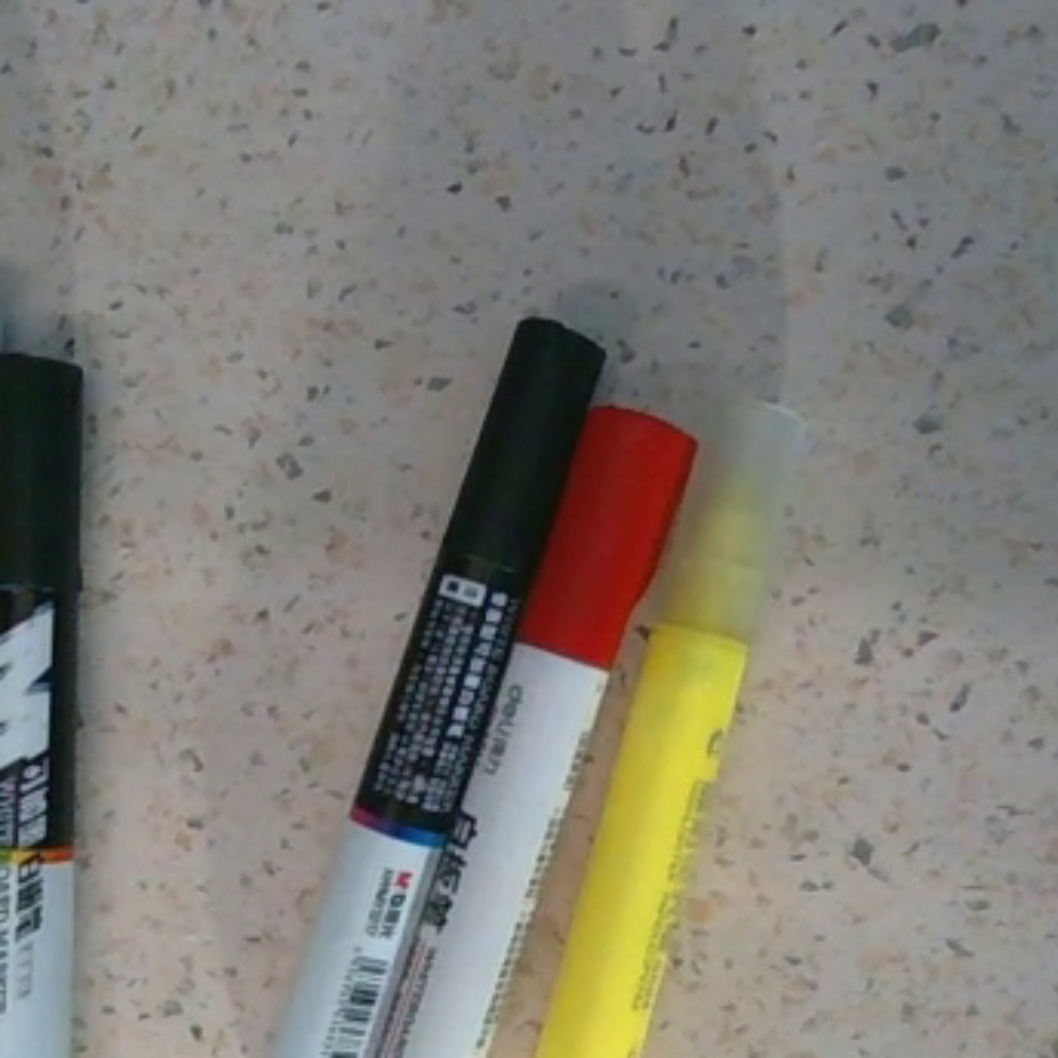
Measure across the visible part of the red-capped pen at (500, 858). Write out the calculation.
True size ≈ 1.4 cm
Edge pixels: (452, 842), (542, 873)
Apparent size = √((542 − 452)² + (873 − 842)²) = 95 px
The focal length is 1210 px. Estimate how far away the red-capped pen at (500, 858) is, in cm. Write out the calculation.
Distance from the camera = focal length × true size / apparent size = 1210 × 1.4 / 95 = 17.8 cm
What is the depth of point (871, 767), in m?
0.19
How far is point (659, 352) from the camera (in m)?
0.19
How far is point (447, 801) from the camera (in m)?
0.18
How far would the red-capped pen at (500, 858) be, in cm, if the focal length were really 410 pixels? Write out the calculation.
Distance from the camera = focal length × true size / apparent size = 410 × 1.4 / 95 = 6.0 cm
